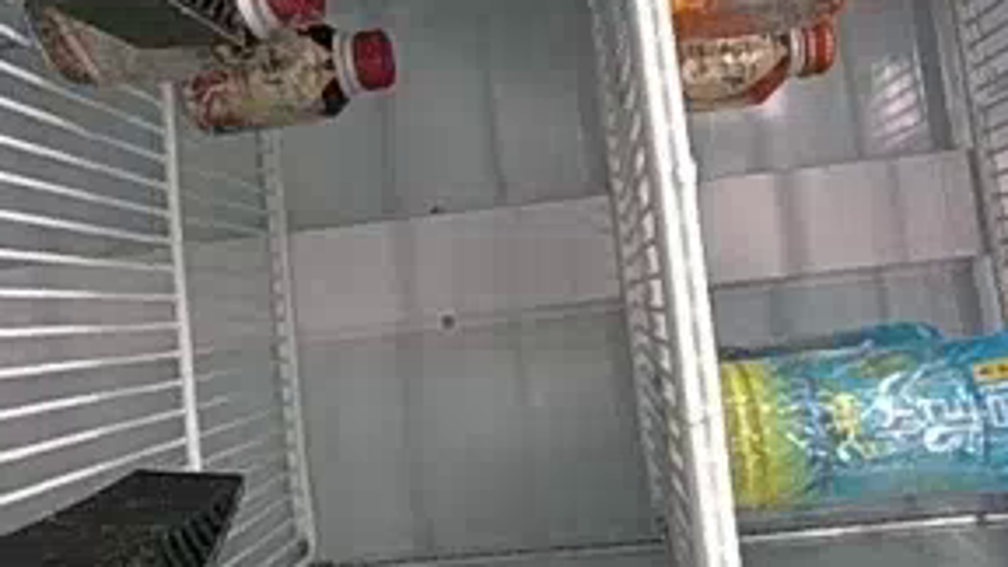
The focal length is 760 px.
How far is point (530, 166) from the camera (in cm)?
63.4
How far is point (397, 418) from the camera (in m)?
0.625
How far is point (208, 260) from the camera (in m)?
0.615
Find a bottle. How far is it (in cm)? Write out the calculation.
Position in the image: (985, 414)
Edge pixels: (954, 340), (971, 490)
Apparent span = √((971 - 954)² + (490 - 340)²) = 151 px
Actual span ≈ 6.2 cm
Depth = focal length · actual span / apparent span = 760 · 6.2 / 151 = 31.2 cm
